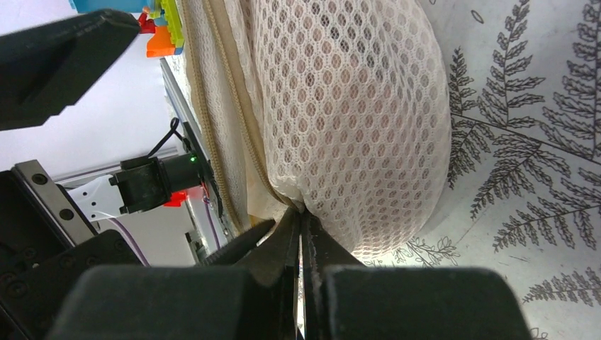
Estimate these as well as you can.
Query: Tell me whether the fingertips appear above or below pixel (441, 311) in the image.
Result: above
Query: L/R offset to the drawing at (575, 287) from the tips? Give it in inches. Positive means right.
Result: +3.1
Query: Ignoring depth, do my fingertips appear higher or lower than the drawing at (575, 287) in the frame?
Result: higher
